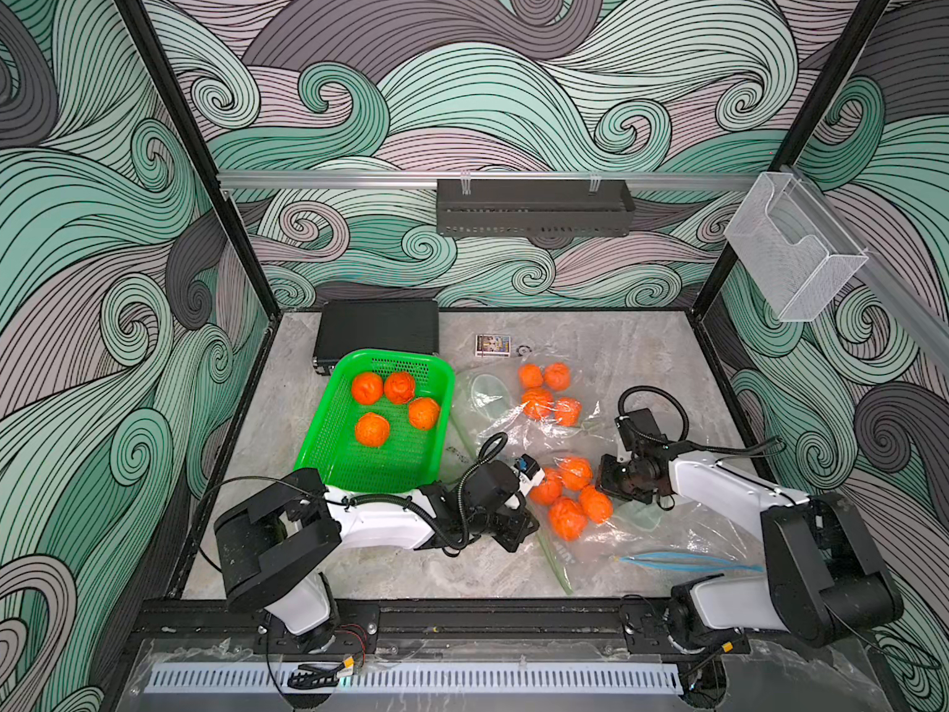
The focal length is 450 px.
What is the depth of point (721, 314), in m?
1.179
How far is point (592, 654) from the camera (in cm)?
72.6
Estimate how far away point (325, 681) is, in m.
0.732
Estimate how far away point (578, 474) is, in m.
0.869
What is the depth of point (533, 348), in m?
1.148
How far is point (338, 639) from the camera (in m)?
0.735
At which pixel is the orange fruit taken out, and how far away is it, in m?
(368, 387), 0.987 m
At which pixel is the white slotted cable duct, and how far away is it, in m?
(590, 678), 0.710 m
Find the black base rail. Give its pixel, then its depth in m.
(356, 623), 0.746 m
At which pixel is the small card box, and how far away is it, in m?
(487, 345), 1.135 m
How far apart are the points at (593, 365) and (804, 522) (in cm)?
68.4
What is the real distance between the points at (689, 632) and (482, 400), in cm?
54.6
